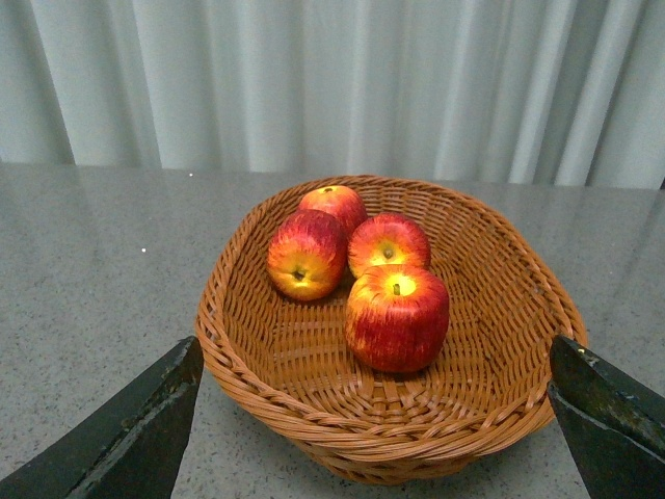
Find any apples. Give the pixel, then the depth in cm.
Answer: <397, 317>, 24.4 centimeters
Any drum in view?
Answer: No
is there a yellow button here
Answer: No
